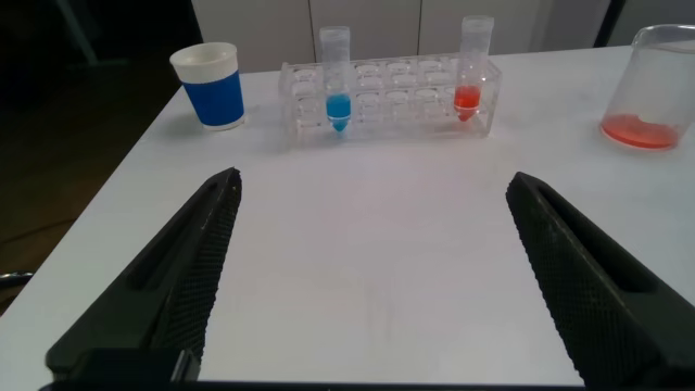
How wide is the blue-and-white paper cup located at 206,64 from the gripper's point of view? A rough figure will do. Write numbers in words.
Six centimetres.

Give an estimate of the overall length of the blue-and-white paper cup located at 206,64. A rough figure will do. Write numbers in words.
Eleven centimetres.

